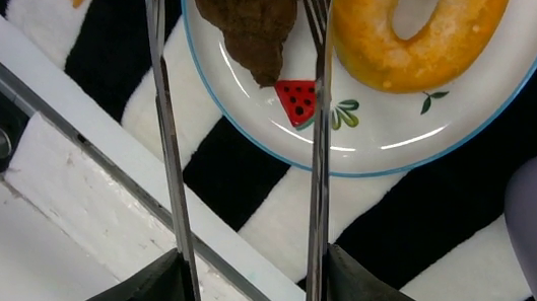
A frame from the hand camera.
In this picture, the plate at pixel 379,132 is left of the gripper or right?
right
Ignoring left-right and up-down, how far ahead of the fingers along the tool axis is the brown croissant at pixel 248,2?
about 119 mm
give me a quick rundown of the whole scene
A white plate with a blue rim and painted fruit and leaf designs sits on a black and white striped cloth, holding a golden ring-shaped item and a brown lumpy one. Two thin metal gripper fingers reach in over it from the bottom. There's a scuffed white surface at lower left and part of a rounded purplish-grey object at the right edge.
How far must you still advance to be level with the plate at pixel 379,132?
about 107 mm
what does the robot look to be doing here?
handling food-like items on a plate
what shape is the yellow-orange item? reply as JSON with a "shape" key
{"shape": "ring"}
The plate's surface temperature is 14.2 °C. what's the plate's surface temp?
14.2 °C
